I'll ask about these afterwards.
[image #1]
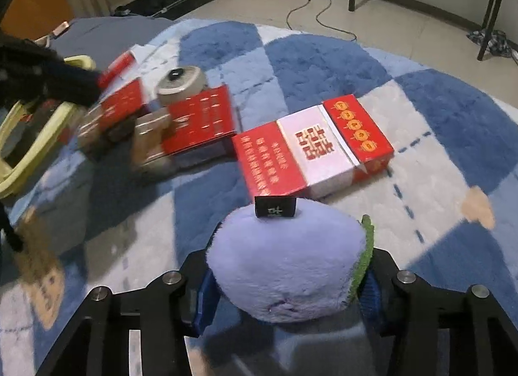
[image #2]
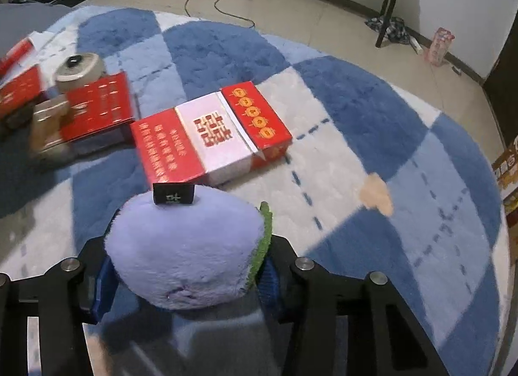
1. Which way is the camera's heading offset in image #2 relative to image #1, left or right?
Right
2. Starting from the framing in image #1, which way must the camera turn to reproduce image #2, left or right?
Right
